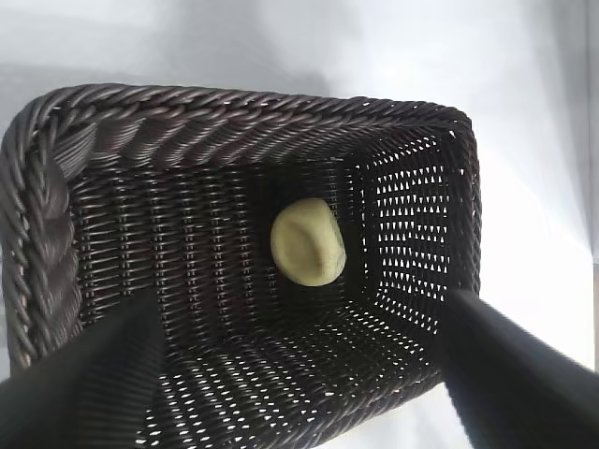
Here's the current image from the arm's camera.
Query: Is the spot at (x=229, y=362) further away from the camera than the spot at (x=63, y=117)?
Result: yes
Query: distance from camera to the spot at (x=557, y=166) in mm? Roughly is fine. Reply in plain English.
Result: The scene depth at the spot at (x=557, y=166) is 559 mm.
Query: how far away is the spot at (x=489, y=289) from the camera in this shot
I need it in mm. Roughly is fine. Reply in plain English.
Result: Seen from the camera, the spot at (x=489, y=289) lies at a depth of 493 mm.
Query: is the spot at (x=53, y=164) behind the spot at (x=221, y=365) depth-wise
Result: no
